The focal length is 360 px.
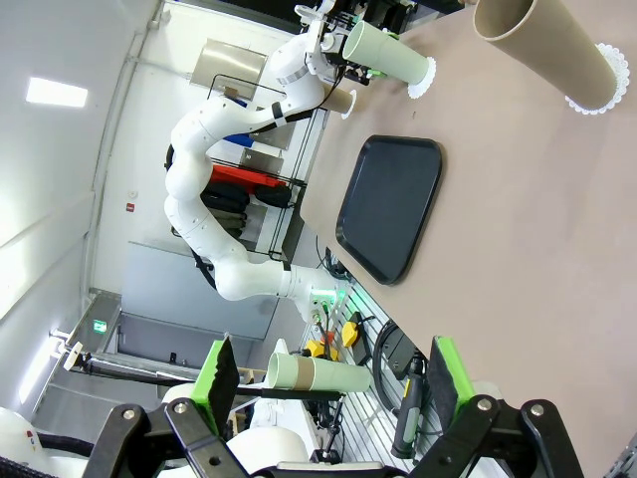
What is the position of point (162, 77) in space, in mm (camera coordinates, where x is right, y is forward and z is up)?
(-1945, 3833, 2125)

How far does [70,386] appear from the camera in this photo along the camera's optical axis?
272.1 centimetres

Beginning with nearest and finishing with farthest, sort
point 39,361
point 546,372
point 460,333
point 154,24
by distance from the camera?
1. point 546,372
2. point 460,333
3. point 39,361
4. point 154,24

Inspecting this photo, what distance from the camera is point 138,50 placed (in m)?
3.575

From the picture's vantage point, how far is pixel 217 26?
3.781 m

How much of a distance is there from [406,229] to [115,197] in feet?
14.991

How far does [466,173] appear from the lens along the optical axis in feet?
1.604

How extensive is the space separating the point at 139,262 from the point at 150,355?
1.571 m

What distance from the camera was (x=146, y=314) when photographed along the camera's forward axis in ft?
14.248

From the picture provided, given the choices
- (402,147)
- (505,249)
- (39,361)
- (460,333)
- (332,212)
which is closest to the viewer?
(505,249)

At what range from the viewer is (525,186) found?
37.9cm

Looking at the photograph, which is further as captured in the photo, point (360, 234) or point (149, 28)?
point (149, 28)

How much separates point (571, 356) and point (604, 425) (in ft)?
0.264

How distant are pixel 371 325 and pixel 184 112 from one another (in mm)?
4060

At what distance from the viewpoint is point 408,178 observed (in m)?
0.635

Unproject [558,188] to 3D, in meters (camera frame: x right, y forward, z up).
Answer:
(0.263, 0.332, 0.066)

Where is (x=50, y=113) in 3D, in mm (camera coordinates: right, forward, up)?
(-2244, 2252, 1129)

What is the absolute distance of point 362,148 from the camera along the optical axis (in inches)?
32.67

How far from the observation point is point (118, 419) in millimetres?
89

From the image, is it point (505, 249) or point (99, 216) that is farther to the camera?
point (99, 216)

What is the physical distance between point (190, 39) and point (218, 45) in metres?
0.376

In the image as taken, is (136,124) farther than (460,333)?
Yes

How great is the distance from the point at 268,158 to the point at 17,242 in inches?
118.49
